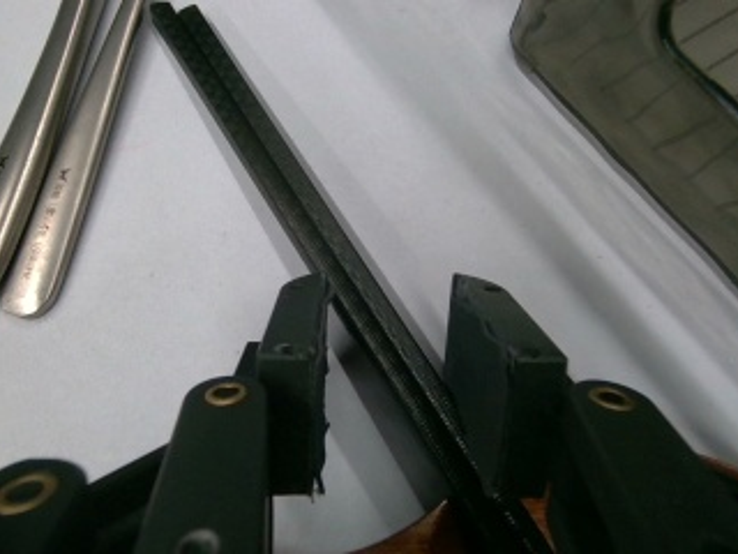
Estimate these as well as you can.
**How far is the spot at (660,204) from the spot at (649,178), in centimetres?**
0.7

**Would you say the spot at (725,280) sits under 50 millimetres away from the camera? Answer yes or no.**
no

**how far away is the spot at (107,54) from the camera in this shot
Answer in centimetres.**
13.2

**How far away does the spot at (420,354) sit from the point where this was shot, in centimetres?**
8.7

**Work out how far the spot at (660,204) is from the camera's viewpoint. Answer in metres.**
0.122

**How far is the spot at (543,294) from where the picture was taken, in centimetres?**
11.4

